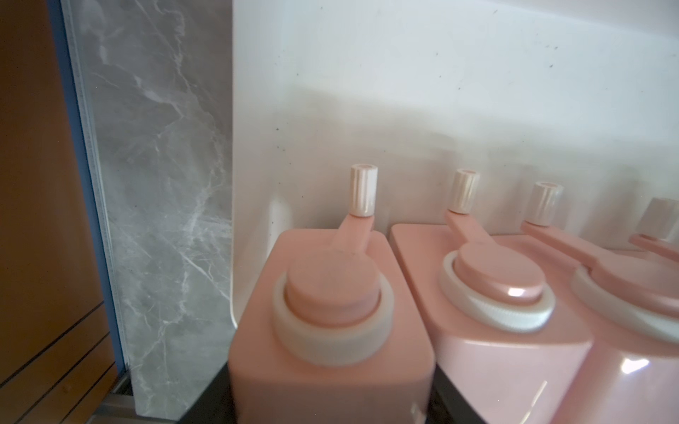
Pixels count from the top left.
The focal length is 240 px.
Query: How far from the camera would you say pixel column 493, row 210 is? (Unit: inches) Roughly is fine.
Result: 6 in
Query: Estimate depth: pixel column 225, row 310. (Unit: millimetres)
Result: 173 mm
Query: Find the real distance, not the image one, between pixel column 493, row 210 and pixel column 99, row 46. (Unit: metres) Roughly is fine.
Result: 0.23 m
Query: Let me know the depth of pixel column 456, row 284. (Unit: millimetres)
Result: 84 mm
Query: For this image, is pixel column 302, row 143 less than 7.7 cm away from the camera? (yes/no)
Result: No
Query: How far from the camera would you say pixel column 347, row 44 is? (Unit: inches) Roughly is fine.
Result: 5 in
